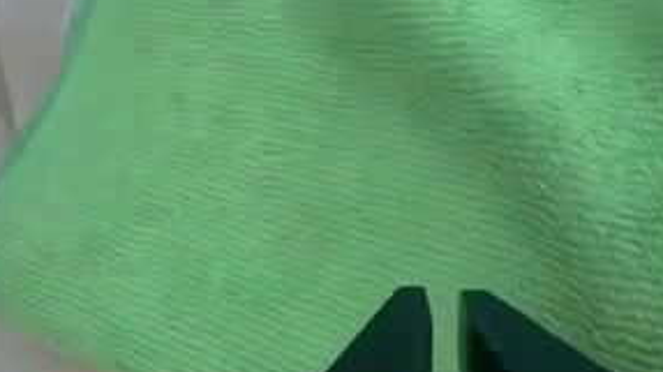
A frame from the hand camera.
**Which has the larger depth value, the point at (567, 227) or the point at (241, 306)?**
the point at (241, 306)

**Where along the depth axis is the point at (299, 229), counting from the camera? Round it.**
18 centimetres

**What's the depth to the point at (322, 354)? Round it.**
16 centimetres

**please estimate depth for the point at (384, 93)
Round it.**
17 centimetres

